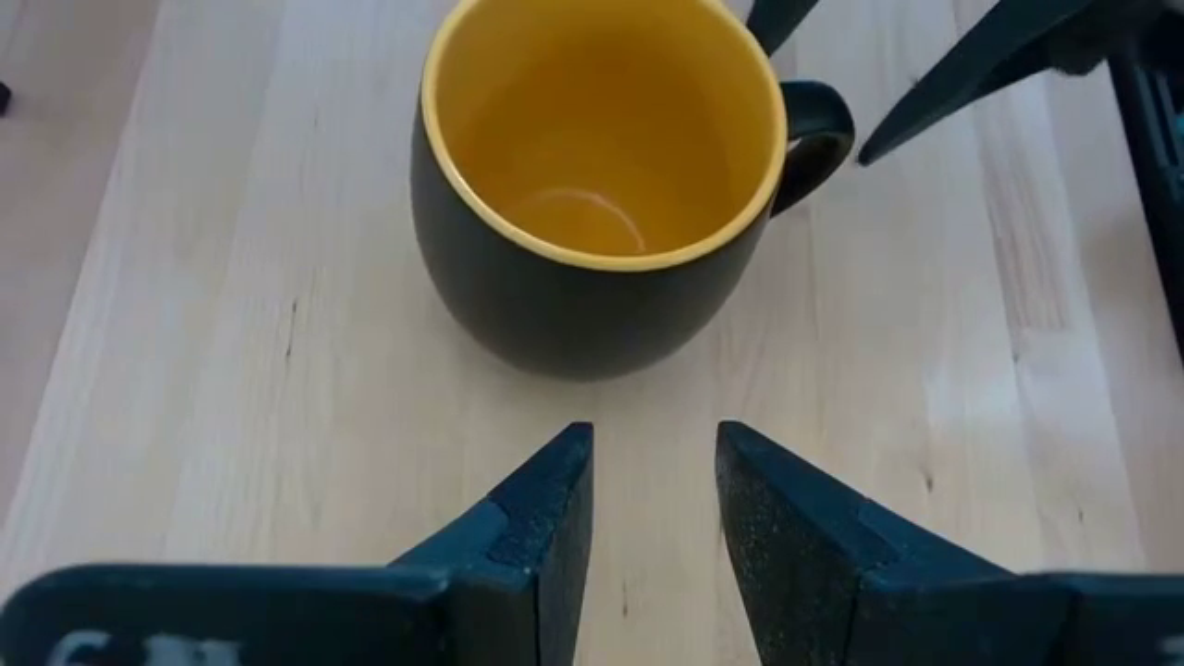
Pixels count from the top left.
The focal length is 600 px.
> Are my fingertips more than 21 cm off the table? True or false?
false
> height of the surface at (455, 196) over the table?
10.6 cm
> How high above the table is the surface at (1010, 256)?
0.0 cm
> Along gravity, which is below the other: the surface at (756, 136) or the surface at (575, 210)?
the surface at (575, 210)
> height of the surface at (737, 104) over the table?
9.7 cm
